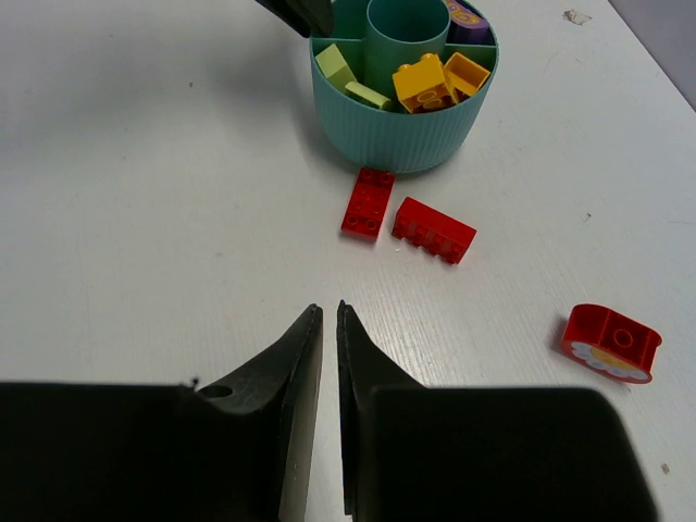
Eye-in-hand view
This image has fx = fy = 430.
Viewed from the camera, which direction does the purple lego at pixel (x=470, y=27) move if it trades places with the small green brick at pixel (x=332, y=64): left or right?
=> left
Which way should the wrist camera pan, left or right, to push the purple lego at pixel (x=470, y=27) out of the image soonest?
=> left
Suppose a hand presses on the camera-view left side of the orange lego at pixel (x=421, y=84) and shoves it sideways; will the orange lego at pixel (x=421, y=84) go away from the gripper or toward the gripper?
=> away from the gripper
